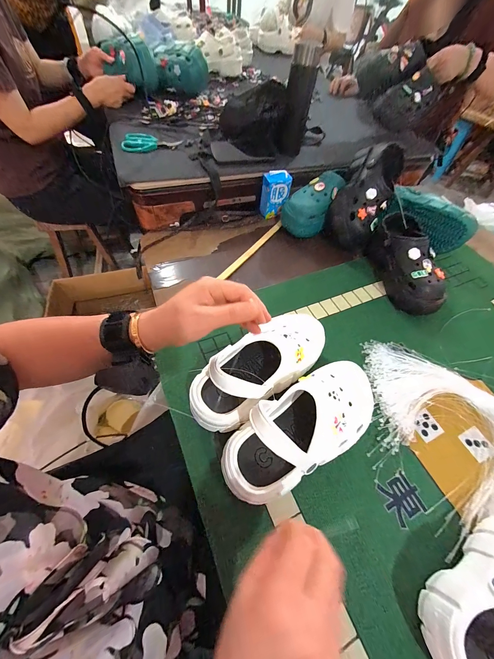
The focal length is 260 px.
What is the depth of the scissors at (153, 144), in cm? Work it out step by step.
Edges: (120, 142), (182, 142)
Physical size across the view ~ 15.8 cm
Size in pixels = 182 - 120 = 62 px
Distance = focal length * physical size / size in pixels = 260 * 15.8 / 62 = 66.3 cm
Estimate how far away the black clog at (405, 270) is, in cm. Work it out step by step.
Edges: (383, 218), (432, 313)
Physical size across the view ~ 23.6 cm
Size in pixels = sqrt((432 - 383)**2 + (313 - 218)**2) = 107 px
Distance = focal length * physical size / size in pixels = 260 * 23.6 / 107 = 57.3 cm
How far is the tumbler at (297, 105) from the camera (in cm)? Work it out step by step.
Edges: (309, 41), (287, 155)
Physical size across the view ~ 28.5 cm
Size in pixels = sqrt((309 - 287)**2 + (155 - 41)**2) = 116 px
Distance = focal length * physical size / size in pixels = 260 * 28.5 / 116 = 63.9 cm
